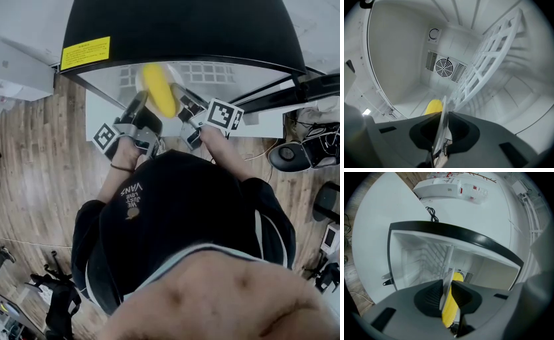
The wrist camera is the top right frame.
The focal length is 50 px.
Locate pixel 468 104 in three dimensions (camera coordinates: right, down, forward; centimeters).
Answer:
(12.4, 12.8, 32.0)

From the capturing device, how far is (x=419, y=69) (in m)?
0.270

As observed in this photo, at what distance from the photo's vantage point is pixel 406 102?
0.216 metres

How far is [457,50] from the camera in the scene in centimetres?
19.2

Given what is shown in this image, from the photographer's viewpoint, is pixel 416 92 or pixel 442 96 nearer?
pixel 416 92

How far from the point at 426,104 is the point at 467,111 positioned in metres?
0.244

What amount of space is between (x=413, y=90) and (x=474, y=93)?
0.320 metres

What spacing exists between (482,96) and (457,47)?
0.262 meters

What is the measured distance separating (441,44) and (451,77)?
15.2cm

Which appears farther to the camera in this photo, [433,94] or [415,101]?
[433,94]

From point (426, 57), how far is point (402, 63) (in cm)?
11.3

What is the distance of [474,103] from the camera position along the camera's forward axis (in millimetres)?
301

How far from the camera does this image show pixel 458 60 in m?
0.212

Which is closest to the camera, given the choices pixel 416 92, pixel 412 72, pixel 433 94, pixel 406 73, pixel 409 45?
pixel 409 45

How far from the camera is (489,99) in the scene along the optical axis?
8.72 inches

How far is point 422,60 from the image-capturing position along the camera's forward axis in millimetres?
242

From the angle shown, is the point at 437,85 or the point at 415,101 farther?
the point at 437,85

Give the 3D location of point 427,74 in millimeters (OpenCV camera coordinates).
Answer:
(-119, -52, 283)

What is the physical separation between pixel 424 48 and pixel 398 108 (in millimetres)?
305

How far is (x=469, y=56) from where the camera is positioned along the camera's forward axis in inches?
7.58

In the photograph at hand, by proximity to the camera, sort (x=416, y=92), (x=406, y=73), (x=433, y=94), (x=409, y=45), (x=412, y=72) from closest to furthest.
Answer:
(x=409, y=45) → (x=406, y=73) → (x=412, y=72) → (x=416, y=92) → (x=433, y=94)

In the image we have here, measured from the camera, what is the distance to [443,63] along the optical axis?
22.7 cm

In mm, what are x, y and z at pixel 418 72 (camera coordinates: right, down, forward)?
(-171, -64, 278)
